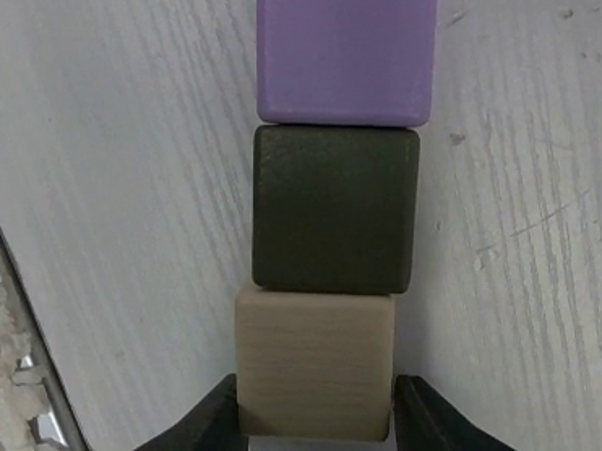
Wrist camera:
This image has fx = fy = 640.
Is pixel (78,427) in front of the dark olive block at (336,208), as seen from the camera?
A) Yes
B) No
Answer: B
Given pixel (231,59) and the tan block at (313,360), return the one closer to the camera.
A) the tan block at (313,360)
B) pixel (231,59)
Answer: A
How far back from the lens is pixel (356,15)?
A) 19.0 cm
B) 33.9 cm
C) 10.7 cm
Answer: C
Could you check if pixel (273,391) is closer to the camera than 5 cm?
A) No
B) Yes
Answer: A
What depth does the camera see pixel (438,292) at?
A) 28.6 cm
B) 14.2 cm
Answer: B
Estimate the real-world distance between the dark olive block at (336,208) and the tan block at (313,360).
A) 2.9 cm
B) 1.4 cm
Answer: A
